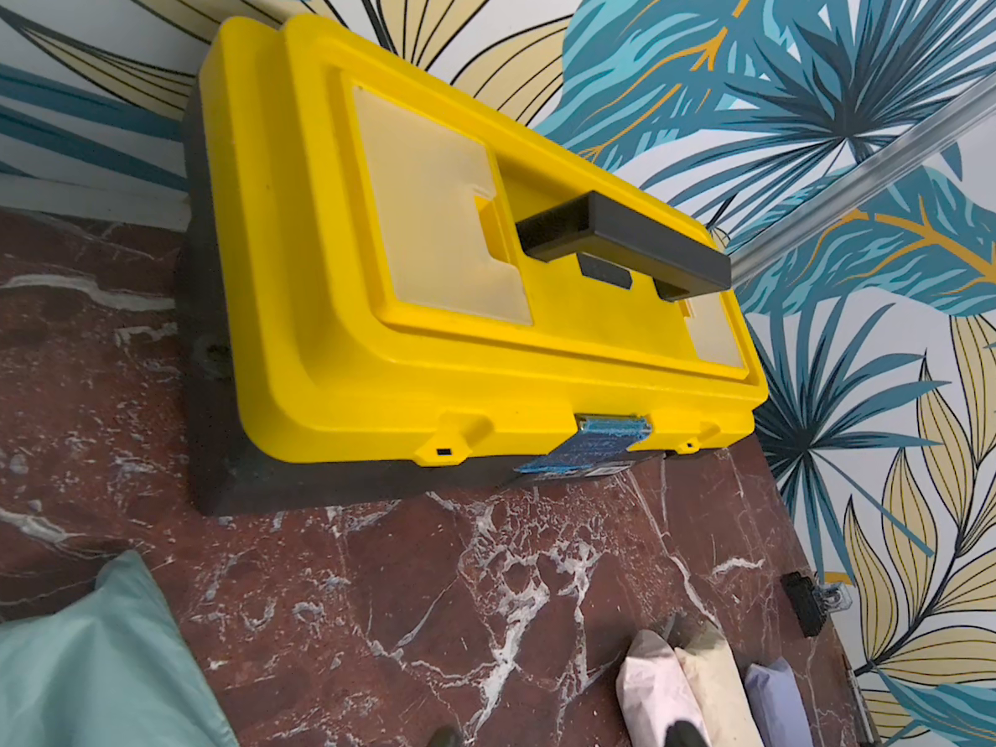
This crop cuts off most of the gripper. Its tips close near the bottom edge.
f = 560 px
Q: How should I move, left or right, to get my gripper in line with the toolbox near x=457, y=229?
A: Left.
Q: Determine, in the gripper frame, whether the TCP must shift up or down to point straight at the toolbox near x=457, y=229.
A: Up.
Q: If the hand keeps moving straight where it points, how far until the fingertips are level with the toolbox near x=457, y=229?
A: ~18.7 centimetres.
